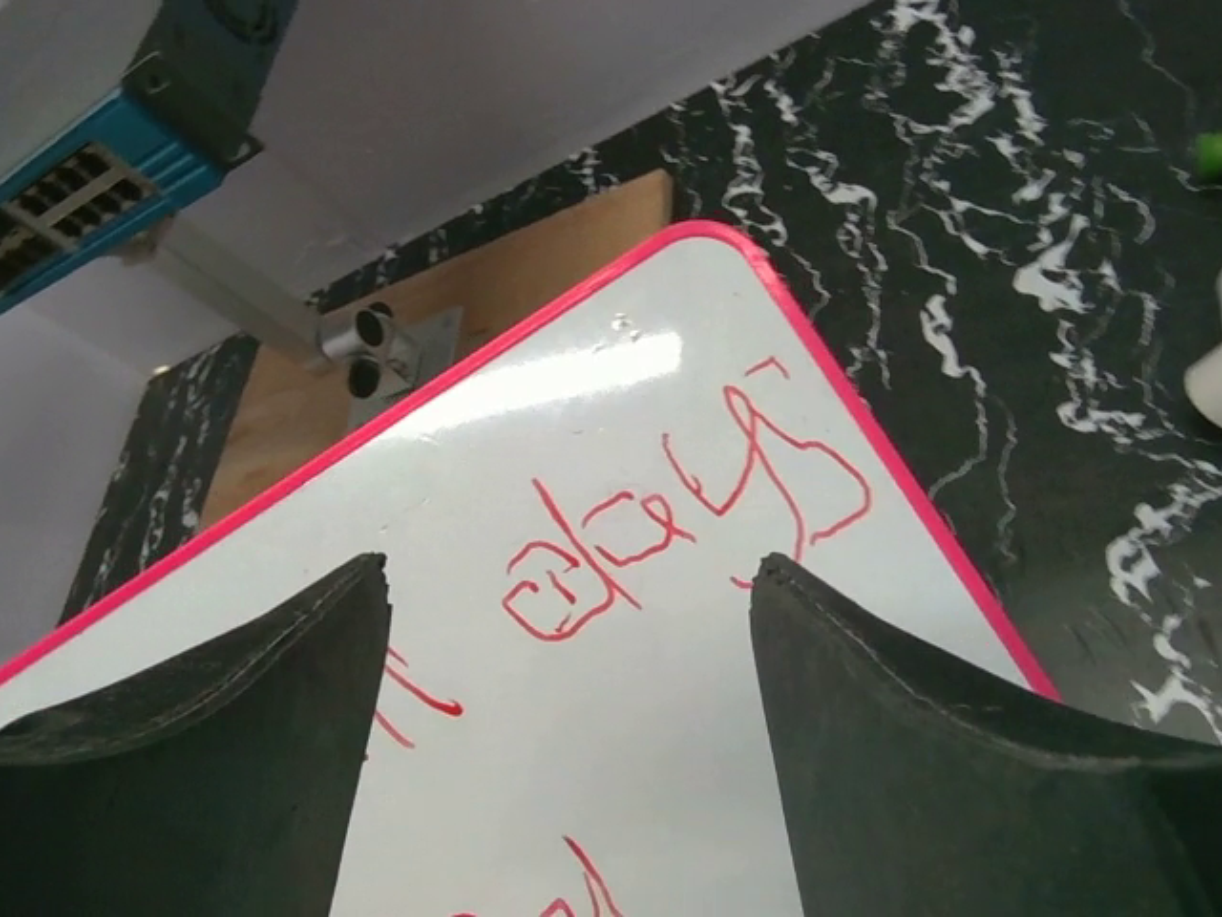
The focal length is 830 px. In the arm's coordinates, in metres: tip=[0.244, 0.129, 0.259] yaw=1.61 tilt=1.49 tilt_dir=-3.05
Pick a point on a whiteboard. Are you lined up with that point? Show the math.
Whiteboard: at (646, 444)
Going straight down, the gripper lands at: (900, 813)
Offset right in the image: about -0.024 m
Offset up in the image: about 0.097 m
Image right, in the arm's axes = (cos(yaw), sin(yaw)) = (cos(1.61), sin(1.61)) = (-0.039, 0.999)
Image up, in the arm's axes = (-sin(yaw), cos(yaw)) = (-0.999, -0.039)
Move = offset right * image right + offset up * image up = -0.024 * (-0.039, 0.999) + 0.097 * (-0.999, -0.039) = (-0.096, -0.028) m
Target = tip + move = (0.244, 0.129) + (-0.096, -0.028) = (0.148, 0.101) m
Length of the move = sqrt((-0.096)^2 + (-0.028)^2) = 0.100 m
Lined up (within 0.02 m)? 0.100 >= 0.02, so no
